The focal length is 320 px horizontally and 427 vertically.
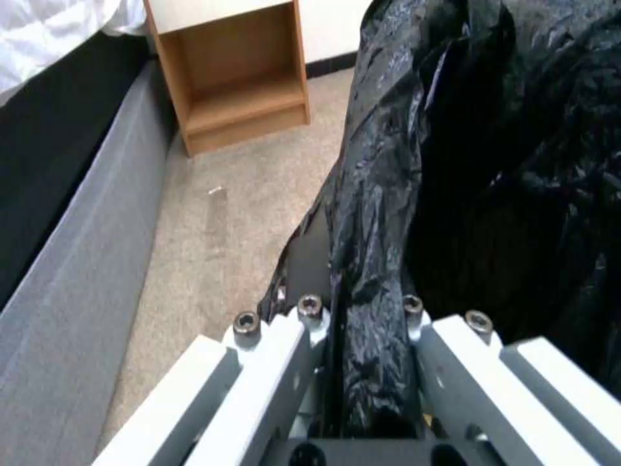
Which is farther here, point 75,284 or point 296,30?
point 296,30

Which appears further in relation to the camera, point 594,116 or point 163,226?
point 163,226

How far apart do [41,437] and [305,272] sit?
43.1 cm

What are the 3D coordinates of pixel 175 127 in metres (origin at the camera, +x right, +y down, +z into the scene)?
(-0.480, -0.282, 1.147)

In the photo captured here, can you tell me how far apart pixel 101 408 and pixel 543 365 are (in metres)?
0.566

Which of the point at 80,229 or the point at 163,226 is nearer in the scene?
the point at 80,229

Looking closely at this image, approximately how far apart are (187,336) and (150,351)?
6.6 cm

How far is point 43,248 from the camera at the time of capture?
456 millimetres

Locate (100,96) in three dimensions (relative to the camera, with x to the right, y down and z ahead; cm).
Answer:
(-46.8, -22.9, 71.1)

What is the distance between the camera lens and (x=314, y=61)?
4.246ft

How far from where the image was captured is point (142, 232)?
70.2cm

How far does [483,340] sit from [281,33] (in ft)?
4.078

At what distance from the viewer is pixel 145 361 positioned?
1.795ft

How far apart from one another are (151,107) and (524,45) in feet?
3.172

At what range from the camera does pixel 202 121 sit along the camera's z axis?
1.012 metres

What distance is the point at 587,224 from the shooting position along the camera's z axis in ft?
0.552

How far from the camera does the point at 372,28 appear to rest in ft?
0.491

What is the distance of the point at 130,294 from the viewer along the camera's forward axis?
0.605 meters

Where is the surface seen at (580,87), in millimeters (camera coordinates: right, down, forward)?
(134, -53, 155)

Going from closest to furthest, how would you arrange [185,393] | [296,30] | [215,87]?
[185,393] < [296,30] < [215,87]

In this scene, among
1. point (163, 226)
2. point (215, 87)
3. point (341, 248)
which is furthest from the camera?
point (215, 87)

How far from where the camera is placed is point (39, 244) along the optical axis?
0.460 meters

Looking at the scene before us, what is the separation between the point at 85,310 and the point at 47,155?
0.662 feet
